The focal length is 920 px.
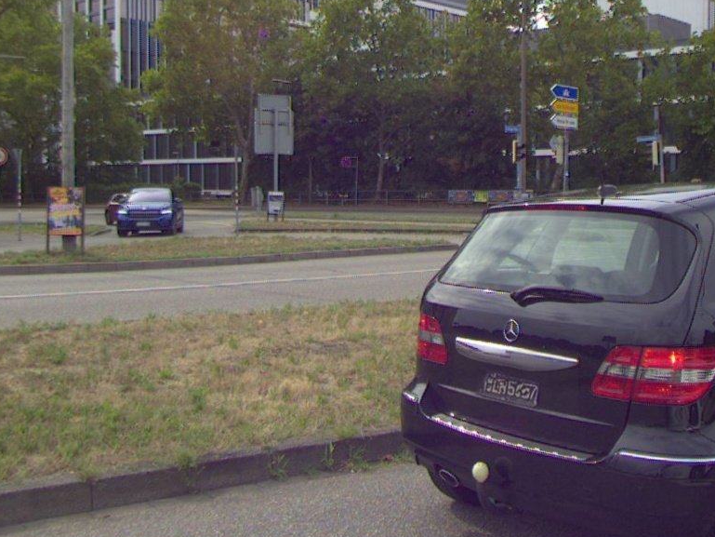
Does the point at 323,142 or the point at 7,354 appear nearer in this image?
the point at 7,354

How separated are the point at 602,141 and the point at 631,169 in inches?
83.6

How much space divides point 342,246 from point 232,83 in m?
45.8

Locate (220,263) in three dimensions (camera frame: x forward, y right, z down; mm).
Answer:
(16075, -2366, -97)

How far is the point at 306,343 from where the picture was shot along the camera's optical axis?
7486 mm

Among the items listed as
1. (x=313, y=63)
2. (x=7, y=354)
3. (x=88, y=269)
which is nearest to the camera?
(x=7, y=354)

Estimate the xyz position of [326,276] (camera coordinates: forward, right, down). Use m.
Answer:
(13.35, -0.43, 0.11)

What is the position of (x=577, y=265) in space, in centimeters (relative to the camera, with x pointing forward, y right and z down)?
(516, 125, -2)

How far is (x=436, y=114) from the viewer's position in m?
54.2

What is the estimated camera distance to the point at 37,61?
75.8 meters

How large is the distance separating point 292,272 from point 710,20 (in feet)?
112

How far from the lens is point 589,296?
3543 millimetres

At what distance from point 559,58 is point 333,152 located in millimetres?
18404

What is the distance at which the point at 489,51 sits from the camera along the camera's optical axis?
4663cm

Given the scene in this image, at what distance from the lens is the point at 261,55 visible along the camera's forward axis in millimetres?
60523

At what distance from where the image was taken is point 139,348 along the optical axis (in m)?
6.91

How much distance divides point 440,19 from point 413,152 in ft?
28.4

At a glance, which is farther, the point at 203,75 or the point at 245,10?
the point at 245,10

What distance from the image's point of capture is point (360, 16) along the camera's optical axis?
174 feet

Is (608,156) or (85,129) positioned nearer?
(608,156)

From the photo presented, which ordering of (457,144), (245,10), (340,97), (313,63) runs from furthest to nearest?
(245,10), (340,97), (313,63), (457,144)

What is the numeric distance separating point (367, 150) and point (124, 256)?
137ft

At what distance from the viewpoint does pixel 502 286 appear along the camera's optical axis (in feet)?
12.7
